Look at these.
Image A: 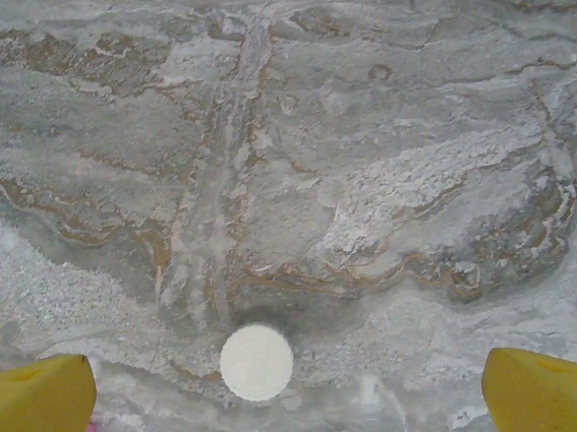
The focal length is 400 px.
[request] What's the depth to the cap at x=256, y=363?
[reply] 0.217 m.
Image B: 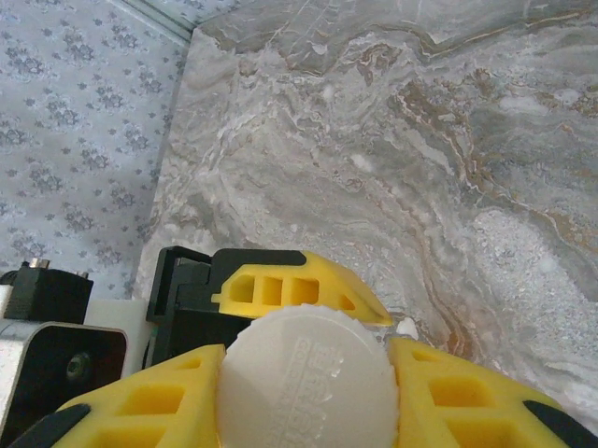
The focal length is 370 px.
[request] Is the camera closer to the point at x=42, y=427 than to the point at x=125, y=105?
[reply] Yes.
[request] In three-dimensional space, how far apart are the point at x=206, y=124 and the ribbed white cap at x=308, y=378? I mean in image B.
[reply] 0.596 m.
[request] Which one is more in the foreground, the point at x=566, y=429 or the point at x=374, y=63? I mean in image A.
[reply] The point at x=566, y=429.
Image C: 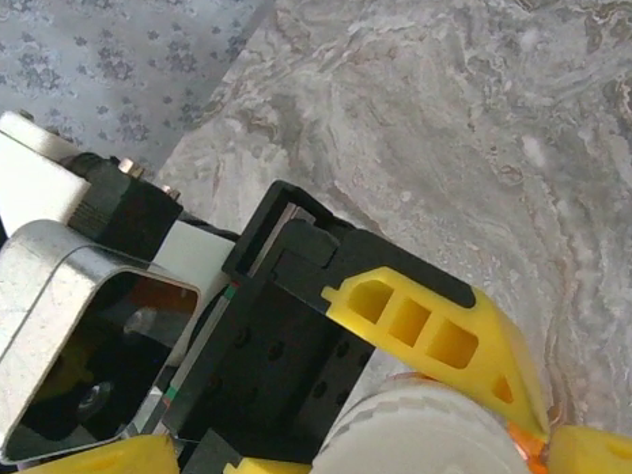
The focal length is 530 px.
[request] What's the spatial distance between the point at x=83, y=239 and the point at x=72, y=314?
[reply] 0.016 m.
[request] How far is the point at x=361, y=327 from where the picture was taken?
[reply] 0.138 m.
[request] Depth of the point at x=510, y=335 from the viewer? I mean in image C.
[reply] 0.132 m.
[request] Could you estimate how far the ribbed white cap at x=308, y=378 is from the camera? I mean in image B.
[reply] 0.076 m.
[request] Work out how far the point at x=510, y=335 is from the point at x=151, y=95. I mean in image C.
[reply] 0.699 m.
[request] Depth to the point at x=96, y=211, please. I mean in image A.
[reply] 0.246 m.
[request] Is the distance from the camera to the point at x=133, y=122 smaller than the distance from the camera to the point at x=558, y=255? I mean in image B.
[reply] No.
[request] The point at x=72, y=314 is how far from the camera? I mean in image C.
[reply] 0.098 m.
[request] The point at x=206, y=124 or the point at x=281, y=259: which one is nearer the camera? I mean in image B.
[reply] The point at x=281, y=259.
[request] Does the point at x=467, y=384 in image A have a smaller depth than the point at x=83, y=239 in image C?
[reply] No.
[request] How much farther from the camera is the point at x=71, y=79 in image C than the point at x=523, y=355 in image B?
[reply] 0.396 m.
